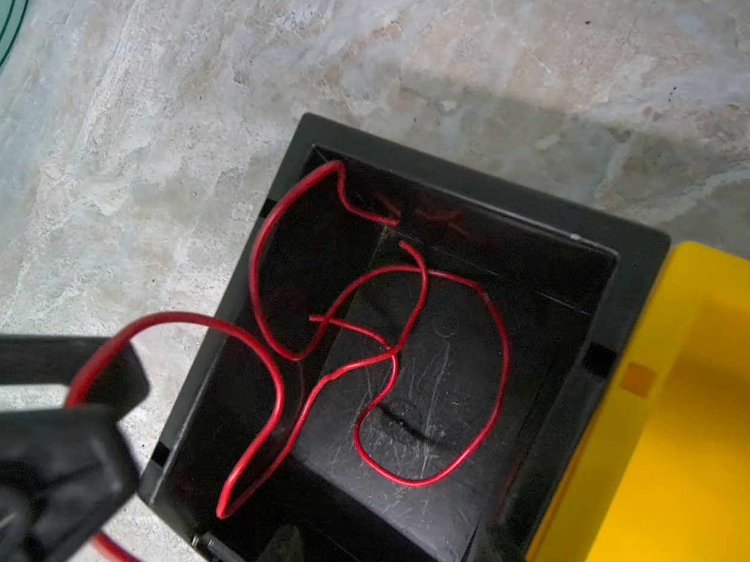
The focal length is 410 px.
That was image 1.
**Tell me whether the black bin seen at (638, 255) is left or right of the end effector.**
right

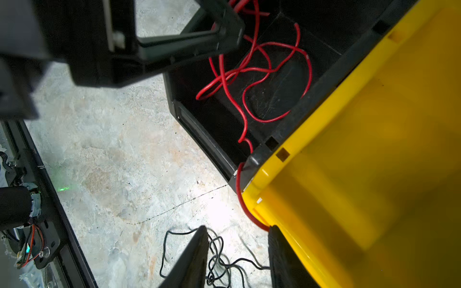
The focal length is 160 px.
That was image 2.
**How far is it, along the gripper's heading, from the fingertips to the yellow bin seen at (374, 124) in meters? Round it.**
0.08m

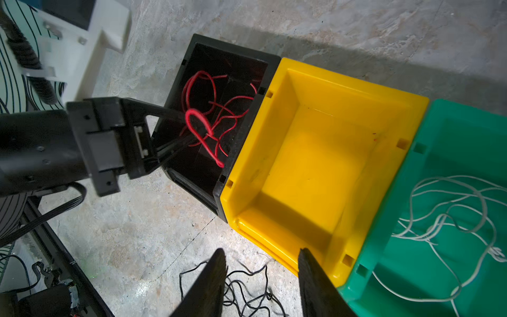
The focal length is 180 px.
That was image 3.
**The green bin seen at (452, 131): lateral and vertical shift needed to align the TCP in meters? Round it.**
0.14m to the right, 0.04m up

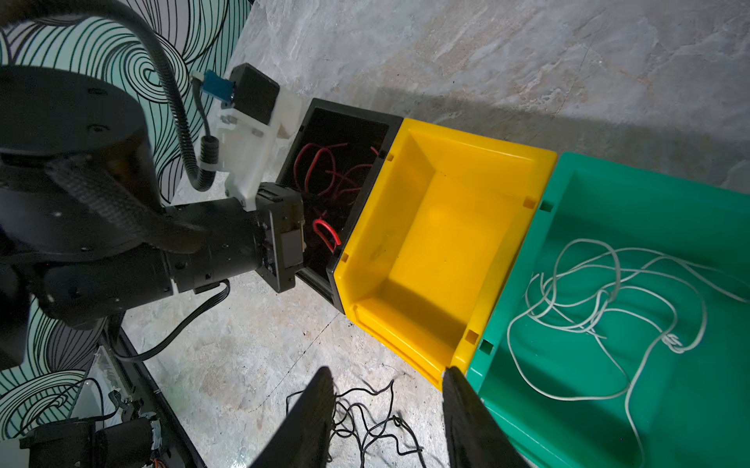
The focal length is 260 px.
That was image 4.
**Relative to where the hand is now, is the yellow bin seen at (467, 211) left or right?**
right

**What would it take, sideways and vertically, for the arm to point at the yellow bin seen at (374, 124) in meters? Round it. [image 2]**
0.13m to the right, 0.03m up

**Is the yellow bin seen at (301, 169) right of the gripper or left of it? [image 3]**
right

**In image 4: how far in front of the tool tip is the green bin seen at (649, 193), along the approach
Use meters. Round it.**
0.07m

